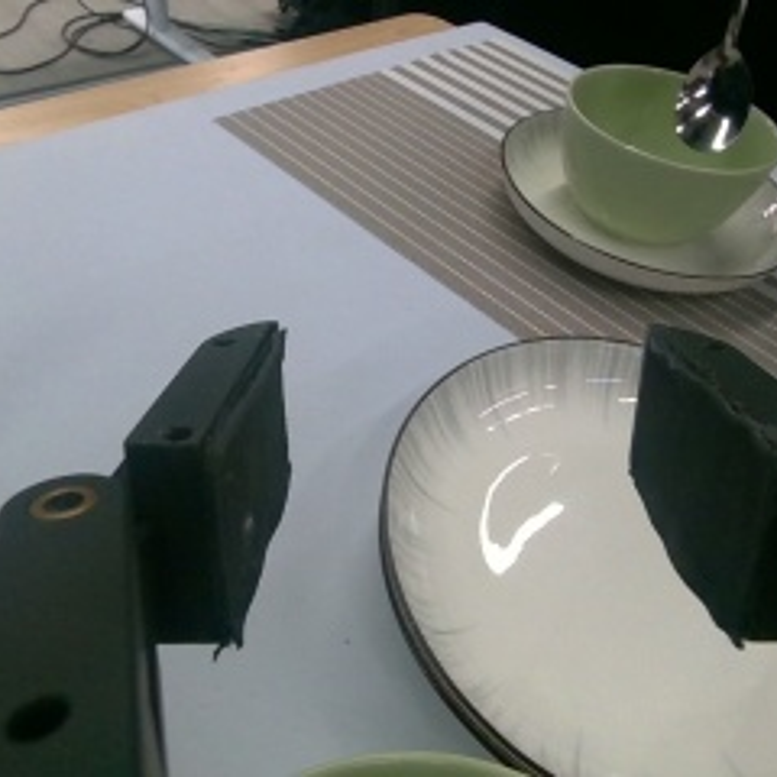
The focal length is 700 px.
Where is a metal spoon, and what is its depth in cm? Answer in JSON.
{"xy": [710, 105], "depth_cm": 33.0}
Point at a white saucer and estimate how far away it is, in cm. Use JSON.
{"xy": [639, 267], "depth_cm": 35.2}
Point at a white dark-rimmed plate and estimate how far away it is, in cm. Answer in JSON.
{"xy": [581, 665], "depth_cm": 22.7}
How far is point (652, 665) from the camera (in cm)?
23.2
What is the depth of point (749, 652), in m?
0.24
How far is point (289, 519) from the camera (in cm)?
26.1
